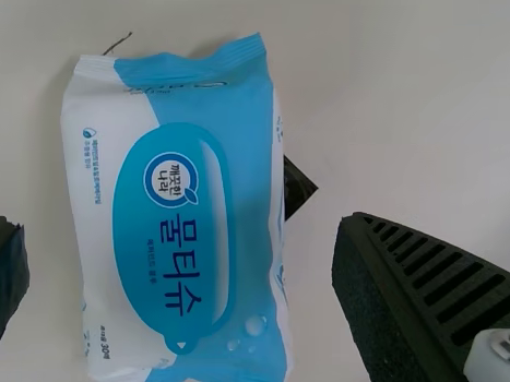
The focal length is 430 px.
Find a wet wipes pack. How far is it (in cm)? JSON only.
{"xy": [174, 136], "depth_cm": 14.9}
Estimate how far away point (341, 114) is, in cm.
19.2
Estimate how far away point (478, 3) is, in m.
0.183
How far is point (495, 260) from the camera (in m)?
0.195
